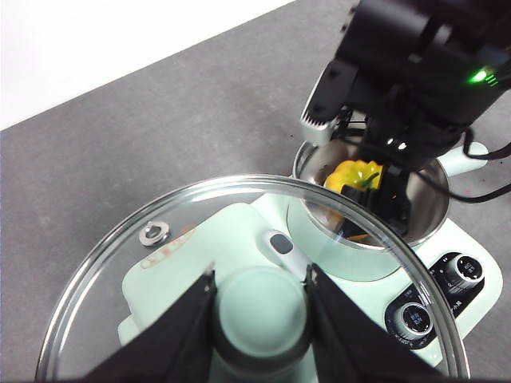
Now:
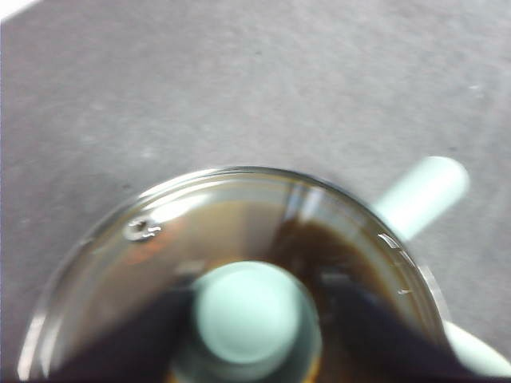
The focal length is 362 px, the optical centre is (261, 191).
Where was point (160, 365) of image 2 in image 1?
on the gripper
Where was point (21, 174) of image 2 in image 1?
[237, 117]
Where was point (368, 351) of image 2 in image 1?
on the gripper
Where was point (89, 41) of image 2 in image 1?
[279, 52]
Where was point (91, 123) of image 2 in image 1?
[276, 99]
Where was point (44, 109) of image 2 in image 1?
[251, 86]
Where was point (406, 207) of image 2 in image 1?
[453, 158]
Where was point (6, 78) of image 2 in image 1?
[230, 64]
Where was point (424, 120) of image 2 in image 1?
[486, 141]
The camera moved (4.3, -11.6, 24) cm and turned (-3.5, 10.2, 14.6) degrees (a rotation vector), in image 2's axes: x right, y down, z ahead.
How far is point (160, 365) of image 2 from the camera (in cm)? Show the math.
Same point in image 1: it moves with the camera, so can't triangulate
Depth by eye ≈ 8.4 cm
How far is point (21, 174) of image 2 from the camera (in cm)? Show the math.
Same point in image 1: (237, 117)
Lens distortion: small
Without the rotation = (237, 117) rotated by (3.5, -10.2, -14.6) degrees = (149, 108)
Shift in x = 149 - 21 = 128 px
Pixels from centre = 149 - 261 = -112 px
Depth = (focal length · move right - pixels from centre · move ahead) / shift = (362 · 4.3 - (-112) · 24) / 128 = (1556.6 - (-2688)) / 128 = 4244.6 / 128 = 33.2 cm
